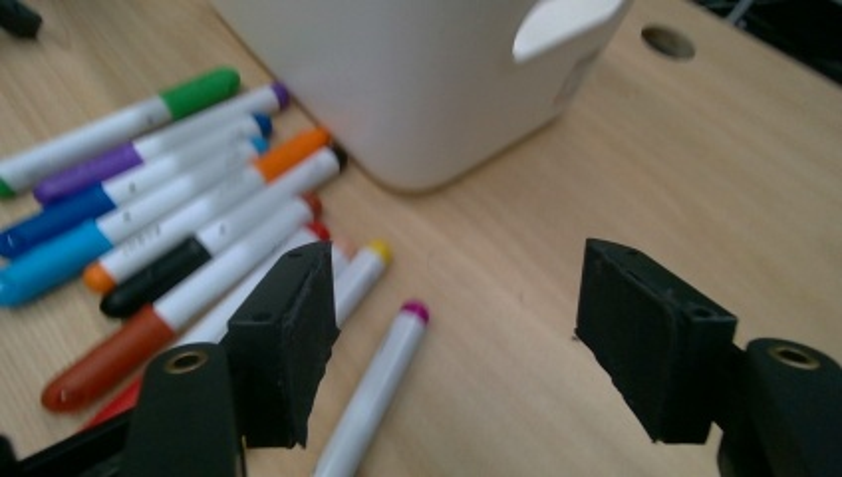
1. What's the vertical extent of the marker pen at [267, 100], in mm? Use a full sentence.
As it sits, the marker pen at [267, 100] is 16 mm tall.
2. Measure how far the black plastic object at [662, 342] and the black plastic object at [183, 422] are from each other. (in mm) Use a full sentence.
The Euclidean distance from the black plastic object at [662, 342] to the black plastic object at [183, 422] measures 89 mm.
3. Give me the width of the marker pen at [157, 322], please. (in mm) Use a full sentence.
To grasp the marker pen at [157, 322], the gripper must open about 16 mm.
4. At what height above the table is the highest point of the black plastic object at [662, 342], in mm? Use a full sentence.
Measured up from the table, the highest point of the black plastic object at [662, 342] is at 126 mm.
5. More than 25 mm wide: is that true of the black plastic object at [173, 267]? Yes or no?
No
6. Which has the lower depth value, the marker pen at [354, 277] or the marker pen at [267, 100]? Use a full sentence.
In the comparison between the marker pen at [354, 277] and the marker pen at [267, 100], the closer to the camera is the marker pen at [354, 277].
